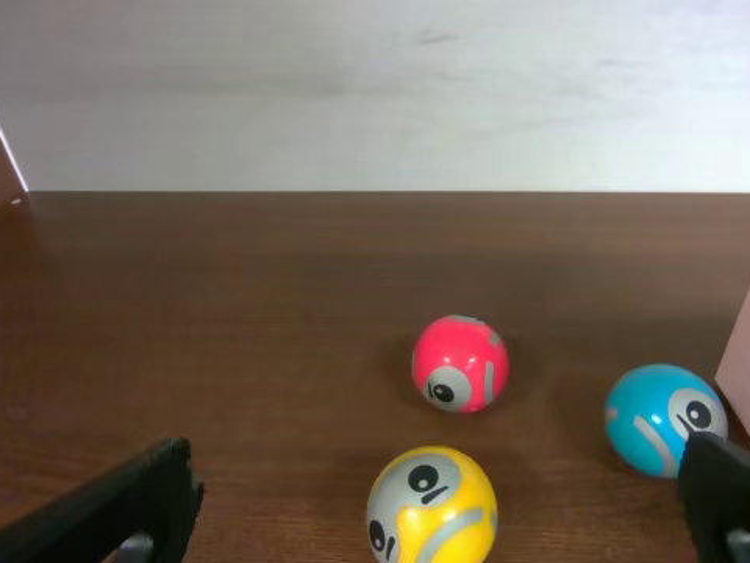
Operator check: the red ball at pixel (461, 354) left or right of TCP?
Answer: Confirmed: right.
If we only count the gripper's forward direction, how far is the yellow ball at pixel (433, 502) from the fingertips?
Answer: Roughly 7.3 centimetres.
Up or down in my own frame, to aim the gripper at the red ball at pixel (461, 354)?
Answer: The gripper should go down.
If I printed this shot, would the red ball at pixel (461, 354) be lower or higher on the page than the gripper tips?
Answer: In the shot, the red ball at pixel (461, 354) appears higher than the gripper tips.
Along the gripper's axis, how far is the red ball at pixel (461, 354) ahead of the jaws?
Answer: 17.2 centimetres more.
